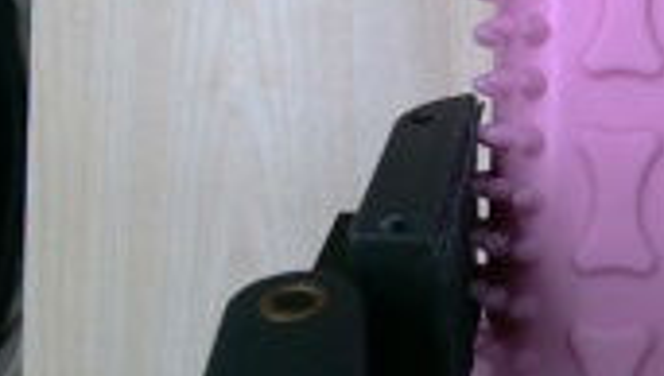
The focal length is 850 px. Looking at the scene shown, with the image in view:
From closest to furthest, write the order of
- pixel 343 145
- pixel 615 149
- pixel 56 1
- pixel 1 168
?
pixel 615 149, pixel 343 145, pixel 56 1, pixel 1 168

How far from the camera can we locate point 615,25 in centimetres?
7.3

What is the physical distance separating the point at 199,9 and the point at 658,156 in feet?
0.74

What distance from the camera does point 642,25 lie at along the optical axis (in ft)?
0.23

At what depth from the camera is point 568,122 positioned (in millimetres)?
75

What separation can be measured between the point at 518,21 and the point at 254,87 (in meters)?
0.20

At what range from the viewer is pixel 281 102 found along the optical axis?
0.27 meters

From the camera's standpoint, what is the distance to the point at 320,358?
61 millimetres

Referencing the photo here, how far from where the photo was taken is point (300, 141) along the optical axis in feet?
0.88

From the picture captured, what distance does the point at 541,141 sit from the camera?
0.07 meters

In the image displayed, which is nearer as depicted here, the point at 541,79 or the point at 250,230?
the point at 541,79

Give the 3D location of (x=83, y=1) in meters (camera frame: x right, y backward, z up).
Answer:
(-0.078, -0.293, 0.061)

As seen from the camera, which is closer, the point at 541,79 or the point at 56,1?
the point at 541,79

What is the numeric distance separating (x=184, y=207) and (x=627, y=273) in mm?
215

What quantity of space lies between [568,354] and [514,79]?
1.00 inches

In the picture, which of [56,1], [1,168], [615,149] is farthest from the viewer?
[1,168]

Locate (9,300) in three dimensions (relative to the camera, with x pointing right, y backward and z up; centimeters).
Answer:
(-12.3, -37.7, -4.3)

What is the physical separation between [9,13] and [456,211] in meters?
0.35

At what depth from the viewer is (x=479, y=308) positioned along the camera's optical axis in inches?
3.17

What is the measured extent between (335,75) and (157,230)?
0.07m

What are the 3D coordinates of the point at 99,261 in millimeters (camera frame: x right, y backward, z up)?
(-68, -283, -22)

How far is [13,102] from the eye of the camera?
0.38 meters
